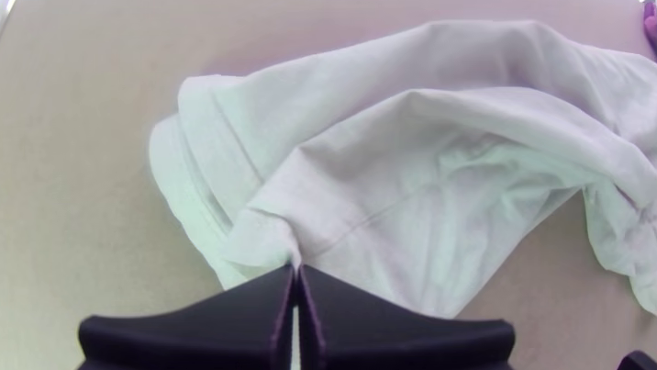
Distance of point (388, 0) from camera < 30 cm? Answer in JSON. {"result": true}
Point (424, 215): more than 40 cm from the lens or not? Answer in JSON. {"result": false}
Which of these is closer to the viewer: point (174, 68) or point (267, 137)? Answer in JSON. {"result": "point (267, 137)"}
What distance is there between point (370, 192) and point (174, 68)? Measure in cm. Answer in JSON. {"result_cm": 14.5}
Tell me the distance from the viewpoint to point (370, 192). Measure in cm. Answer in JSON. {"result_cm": 15.8}
